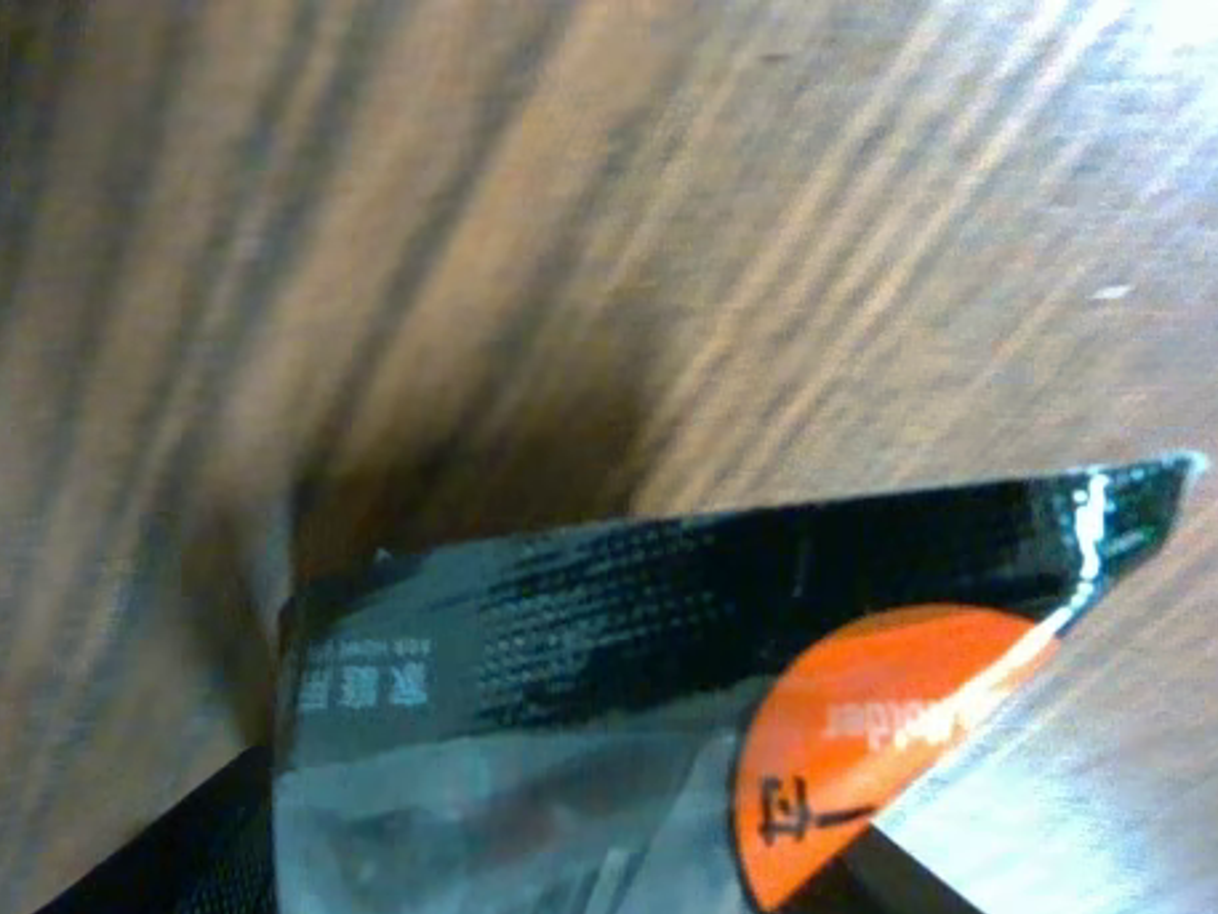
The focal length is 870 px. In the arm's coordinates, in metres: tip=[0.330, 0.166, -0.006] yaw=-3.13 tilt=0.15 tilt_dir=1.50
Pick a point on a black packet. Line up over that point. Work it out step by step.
Black packet: at (683, 720)
Spot straight below the gripper: (513, 766)
Gap right in the picture ≈ 0.011 m
Gap up in the picture ≈ 0.037 m
Picture right, in the arm's axes = (cos(yaw), sin(yaw)) = (cos(-3.13), sin(-3.13)) = (-1.000, -0.012)
Picture up, in the arm's axes = (-sin(yaw), cos(yaw)) = (0.012, -1.000)
Move = gap right · picture right + gap up · picture up = 0.011 · (-1.000, -0.012) + 0.037 · (0.012, -1.000) = (-0.011, -0.037) m
New position = tip + move = (0.330, 0.166) + (-0.011, -0.037) = (0.319, 0.129) m
Length of the move = √((-0.011)² + (-0.037)²) = 0.039 m
Lined up before the move (within 0.02 m)? 0.039 ≥ 0.02, so no
